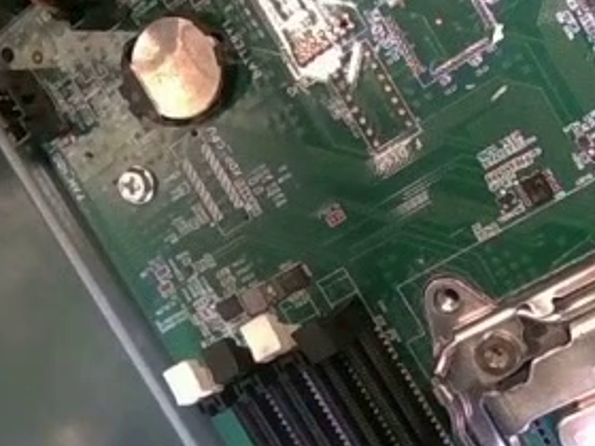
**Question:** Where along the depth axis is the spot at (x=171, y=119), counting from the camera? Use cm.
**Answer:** 17

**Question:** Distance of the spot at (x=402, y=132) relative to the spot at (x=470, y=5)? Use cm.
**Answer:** 3

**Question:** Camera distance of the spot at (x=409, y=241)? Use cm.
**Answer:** 16

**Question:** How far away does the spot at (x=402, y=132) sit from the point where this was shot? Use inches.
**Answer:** 6

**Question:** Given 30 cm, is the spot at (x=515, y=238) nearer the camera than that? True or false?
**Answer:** True

